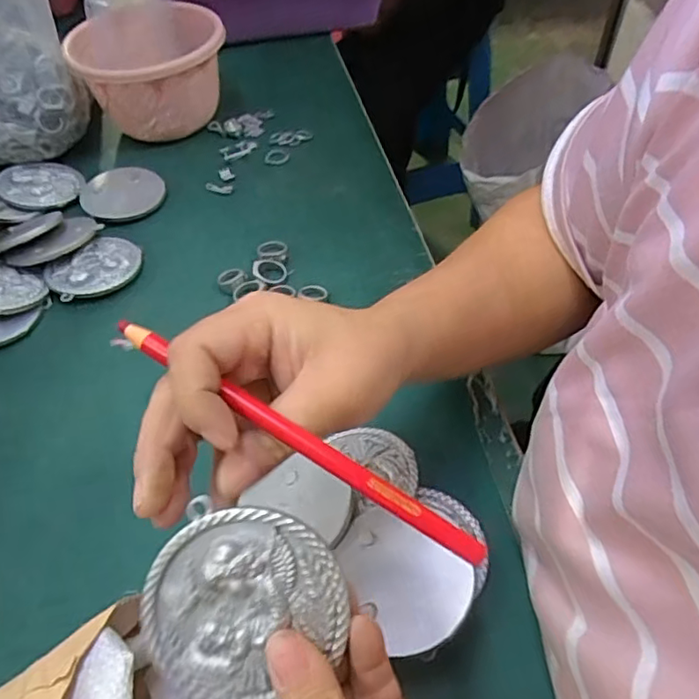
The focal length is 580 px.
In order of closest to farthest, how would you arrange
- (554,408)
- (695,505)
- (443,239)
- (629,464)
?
(695,505) → (629,464) → (554,408) → (443,239)

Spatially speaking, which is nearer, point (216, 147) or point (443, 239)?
point (216, 147)

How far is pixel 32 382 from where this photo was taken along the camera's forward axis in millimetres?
424

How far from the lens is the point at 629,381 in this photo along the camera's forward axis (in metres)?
0.227

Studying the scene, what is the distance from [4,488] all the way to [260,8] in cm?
56.5

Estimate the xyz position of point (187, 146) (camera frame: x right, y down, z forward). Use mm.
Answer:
(-165, -206, 594)

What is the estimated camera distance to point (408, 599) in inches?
11.00

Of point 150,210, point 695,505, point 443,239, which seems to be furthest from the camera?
point 443,239

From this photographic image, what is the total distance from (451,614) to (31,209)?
1.589 feet

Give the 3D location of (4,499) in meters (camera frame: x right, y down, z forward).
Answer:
(-0.214, 0.093, 0.363)

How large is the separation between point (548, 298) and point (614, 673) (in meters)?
0.184

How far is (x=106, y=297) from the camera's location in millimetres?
463

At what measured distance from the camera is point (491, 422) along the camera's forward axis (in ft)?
1.239

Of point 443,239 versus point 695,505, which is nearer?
point 695,505

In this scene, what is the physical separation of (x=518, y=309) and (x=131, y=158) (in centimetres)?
44.7

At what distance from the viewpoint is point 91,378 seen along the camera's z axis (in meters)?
0.425

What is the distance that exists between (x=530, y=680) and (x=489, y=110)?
0.989 meters

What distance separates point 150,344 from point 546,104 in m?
1.078

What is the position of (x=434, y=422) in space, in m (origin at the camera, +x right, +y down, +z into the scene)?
(0.055, 0.047, 0.376)

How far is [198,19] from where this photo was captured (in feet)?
1.965

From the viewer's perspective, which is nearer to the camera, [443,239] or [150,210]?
[150,210]

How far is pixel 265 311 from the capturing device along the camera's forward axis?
23.6 cm

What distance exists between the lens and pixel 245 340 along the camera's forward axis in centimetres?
22.8
